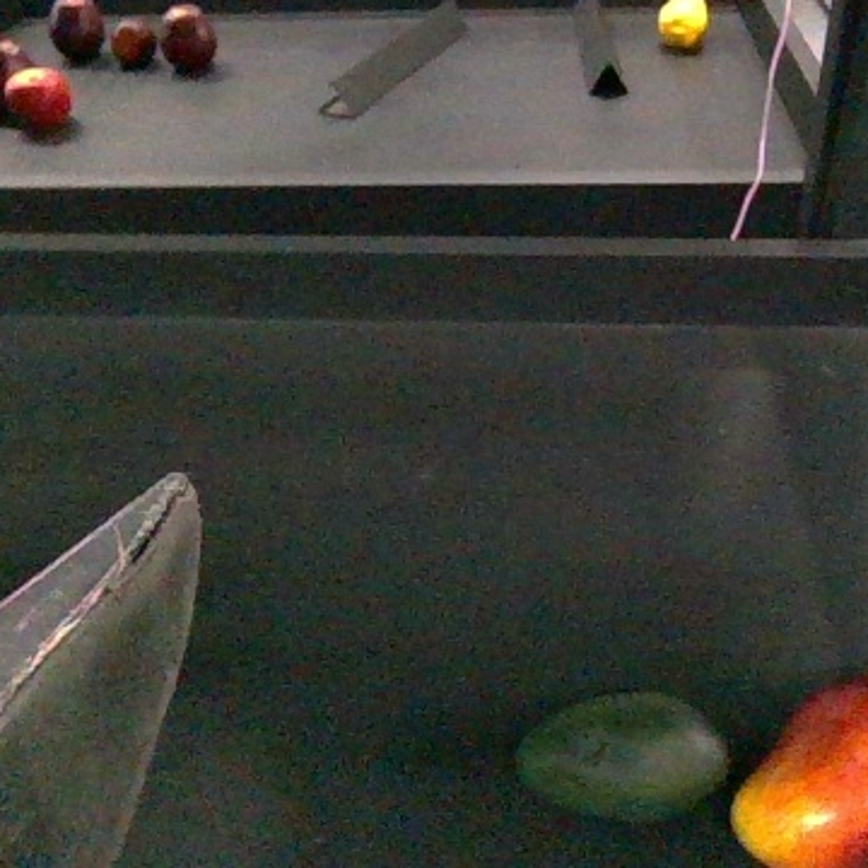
**Longest side of the green fruit at column 623, row 755 — how long, in meters? Answer in JSON.**
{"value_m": 0.100}

**Please tell me the depth of the red-yellow fruit at column 845, row 767 as seen from the camera. Report lengths in meters. Answer in JSON.**
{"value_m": 0.428}

